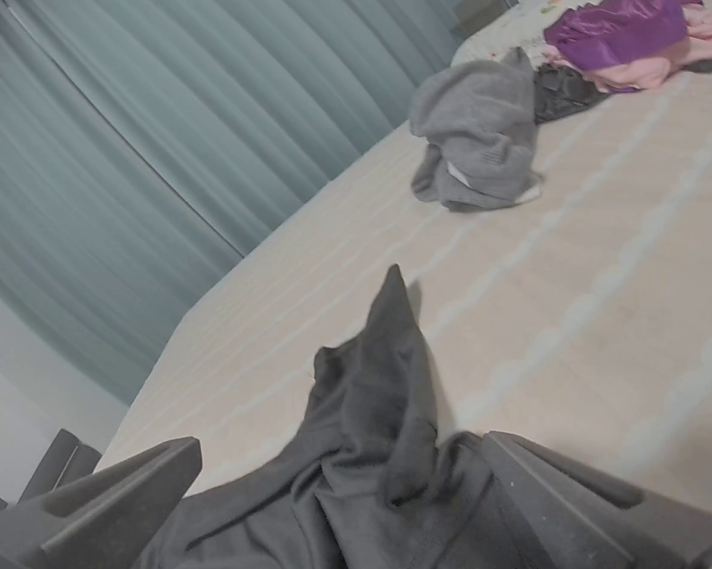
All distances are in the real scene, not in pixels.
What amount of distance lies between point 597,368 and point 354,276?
289 mm

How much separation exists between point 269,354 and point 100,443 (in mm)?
2282

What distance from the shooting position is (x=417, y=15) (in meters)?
1.174

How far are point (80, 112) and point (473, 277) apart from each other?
6.168ft

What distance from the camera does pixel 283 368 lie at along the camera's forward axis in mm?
336

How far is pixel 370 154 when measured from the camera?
3.345 feet

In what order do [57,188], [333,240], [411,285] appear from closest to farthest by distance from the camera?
[411,285] → [333,240] → [57,188]

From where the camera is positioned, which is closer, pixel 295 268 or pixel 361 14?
pixel 295 268

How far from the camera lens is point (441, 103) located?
328 millimetres

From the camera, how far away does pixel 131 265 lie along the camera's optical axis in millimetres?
1471

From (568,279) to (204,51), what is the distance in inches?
62.69

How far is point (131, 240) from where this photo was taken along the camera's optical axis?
141.1cm

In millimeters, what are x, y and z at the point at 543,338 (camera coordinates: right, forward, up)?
(109, 164, -31)

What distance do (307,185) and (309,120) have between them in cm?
30.4

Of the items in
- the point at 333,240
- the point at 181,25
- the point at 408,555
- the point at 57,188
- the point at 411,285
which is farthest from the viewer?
the point at 57,188

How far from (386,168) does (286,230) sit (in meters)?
0.452

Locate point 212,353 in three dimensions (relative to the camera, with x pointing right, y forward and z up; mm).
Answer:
(-286, 572, -138)

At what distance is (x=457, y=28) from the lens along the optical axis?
119.9 centimetres

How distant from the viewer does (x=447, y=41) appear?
4.100 feet

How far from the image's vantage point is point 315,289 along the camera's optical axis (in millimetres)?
446

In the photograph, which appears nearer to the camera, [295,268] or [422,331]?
[422,331]

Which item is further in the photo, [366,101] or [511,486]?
[366,101]

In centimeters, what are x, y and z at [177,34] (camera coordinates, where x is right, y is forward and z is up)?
(-78.3, 102.1, 113.2)
